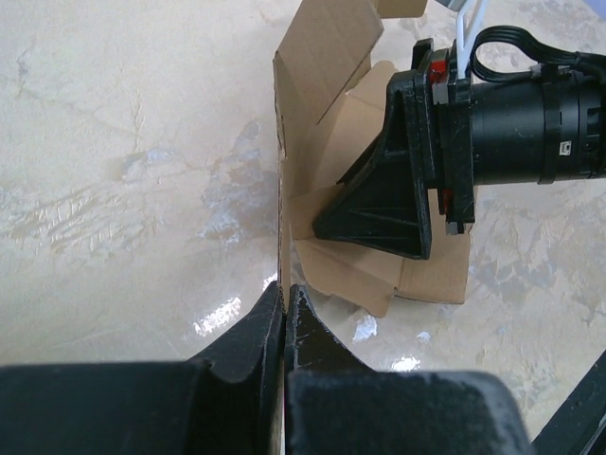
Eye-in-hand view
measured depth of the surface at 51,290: 24.2 cm
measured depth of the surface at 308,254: 27.9 cm
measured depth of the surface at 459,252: 30.3 cm
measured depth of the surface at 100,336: 23.9 cm
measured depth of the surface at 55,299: 24.1 cm
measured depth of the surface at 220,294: 26.5 cm
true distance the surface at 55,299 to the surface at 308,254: 17.3 cm
